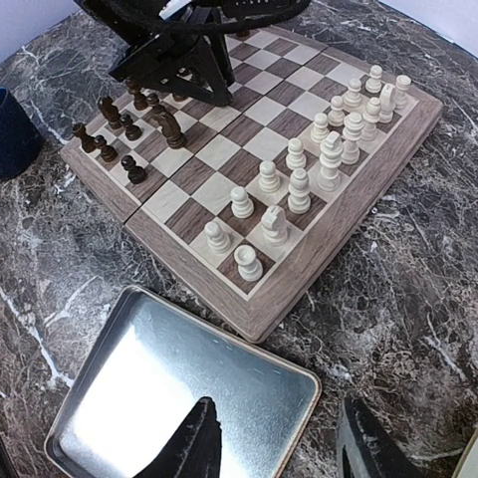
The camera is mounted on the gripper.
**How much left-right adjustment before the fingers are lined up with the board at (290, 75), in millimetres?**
Estimate: 12 millimetres right.

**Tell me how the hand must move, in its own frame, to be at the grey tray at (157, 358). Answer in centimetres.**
It's 9.1 centimetres left, 9.6 centimetres down and 11.3 centimetres forward.

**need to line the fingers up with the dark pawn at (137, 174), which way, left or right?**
The answer is left.

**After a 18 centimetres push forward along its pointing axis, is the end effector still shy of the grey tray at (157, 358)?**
no

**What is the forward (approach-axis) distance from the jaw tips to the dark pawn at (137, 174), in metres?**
Approximately 0.206 metres.

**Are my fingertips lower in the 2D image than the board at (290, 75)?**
Yes.

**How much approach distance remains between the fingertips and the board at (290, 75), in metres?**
It's 0.301 metres.

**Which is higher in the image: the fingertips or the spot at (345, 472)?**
The fingertips are higher in the image.

